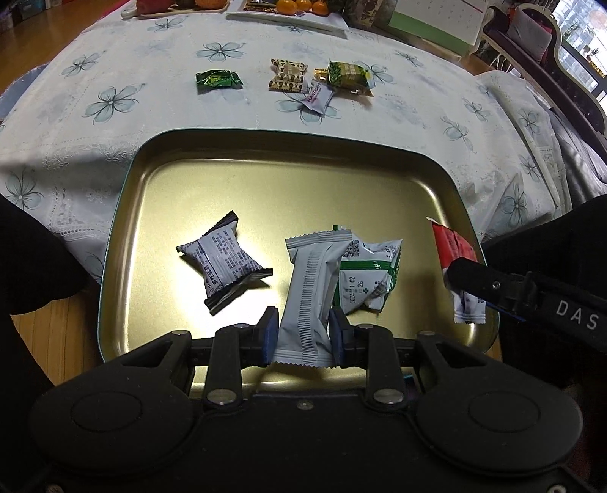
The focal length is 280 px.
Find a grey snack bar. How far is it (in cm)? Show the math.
Pixel: (309, 296)
Endpoints: (303, 366), (322, 231)
Apparent size = √((322 − 303)² + (366 − 231)²) = 136 px
Real size ≈ 7.7 cm
Distance = focal length × real size ÷ apparent size = 280 × 7.7 ÷ 136 = 15.9 cm
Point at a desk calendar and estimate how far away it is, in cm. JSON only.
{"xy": [436, 22], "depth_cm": 48.7}
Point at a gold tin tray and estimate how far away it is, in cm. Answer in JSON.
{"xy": [296, 182], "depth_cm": 25.7}
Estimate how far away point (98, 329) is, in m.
0.14
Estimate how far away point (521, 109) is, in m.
0.47
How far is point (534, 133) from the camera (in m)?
0.46
